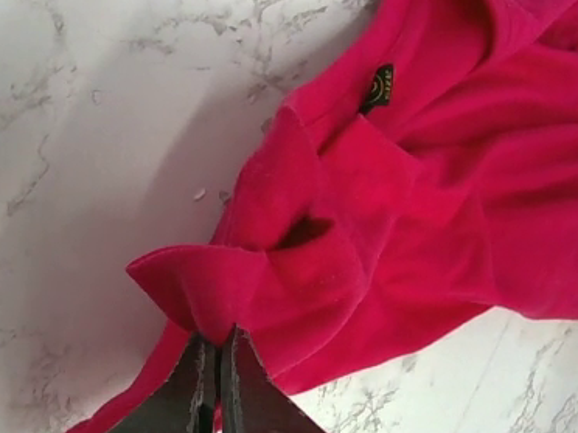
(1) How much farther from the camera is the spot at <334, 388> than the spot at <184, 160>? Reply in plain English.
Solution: That's about 7.8 cm.
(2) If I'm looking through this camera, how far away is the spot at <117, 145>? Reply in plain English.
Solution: It's 21.2 cm away.
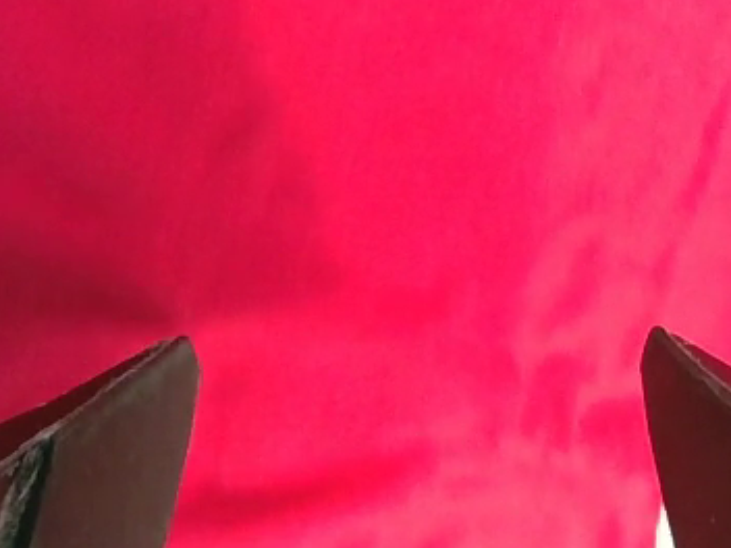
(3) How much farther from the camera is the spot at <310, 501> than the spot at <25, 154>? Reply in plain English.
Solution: That's about 5.4 cm.
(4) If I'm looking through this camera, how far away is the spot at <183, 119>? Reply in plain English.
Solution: It's 15.7 cm away.
